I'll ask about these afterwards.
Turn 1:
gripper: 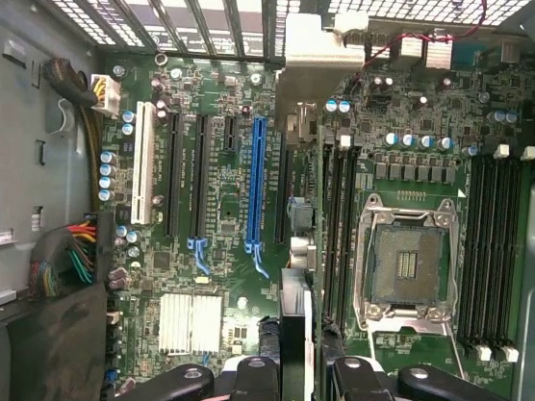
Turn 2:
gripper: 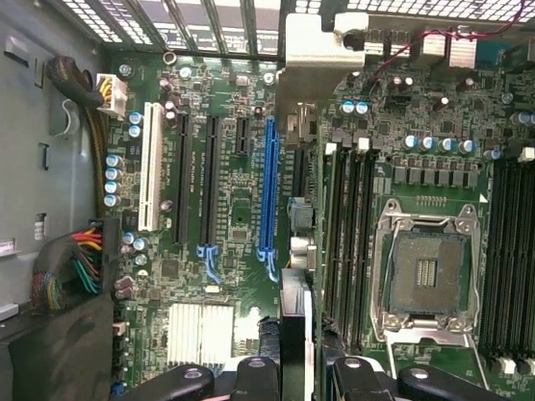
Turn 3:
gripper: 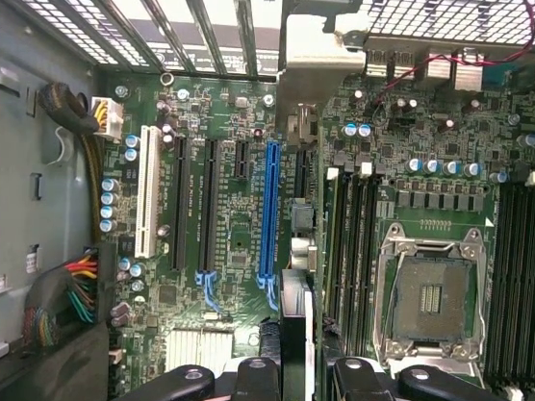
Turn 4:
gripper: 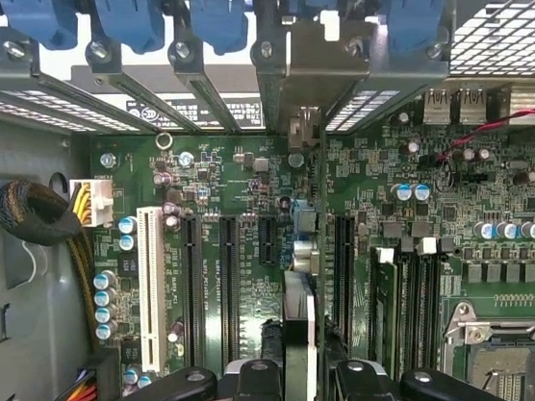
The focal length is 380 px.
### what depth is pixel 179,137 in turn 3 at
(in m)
Roughly 0.256 m.

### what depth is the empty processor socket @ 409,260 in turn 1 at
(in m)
Roughly 0.279 m.

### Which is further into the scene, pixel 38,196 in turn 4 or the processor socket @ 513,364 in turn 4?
The processor socket @ 513,364 in turn 4.

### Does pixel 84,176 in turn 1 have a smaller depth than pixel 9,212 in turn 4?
No.

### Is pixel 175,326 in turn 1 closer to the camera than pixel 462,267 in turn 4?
No.

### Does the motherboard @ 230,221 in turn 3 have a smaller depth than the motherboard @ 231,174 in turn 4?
No.

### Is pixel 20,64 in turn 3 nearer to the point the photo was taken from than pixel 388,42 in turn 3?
Yes.

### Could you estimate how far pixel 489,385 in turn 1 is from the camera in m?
Roughly 0.280 m.

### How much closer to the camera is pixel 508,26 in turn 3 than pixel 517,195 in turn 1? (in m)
0.075 m.

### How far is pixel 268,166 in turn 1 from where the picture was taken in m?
Roughly 0.281 m.

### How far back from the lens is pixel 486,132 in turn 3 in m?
Roughly 0.259 m.

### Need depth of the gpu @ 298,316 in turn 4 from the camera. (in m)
Roughly 0.121 m.

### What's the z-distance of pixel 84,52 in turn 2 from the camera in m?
Roughly 0.246 m.

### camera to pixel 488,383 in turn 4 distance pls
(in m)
Roughly 0.203 m.

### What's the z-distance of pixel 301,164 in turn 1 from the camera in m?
Roughly 0.279 m.

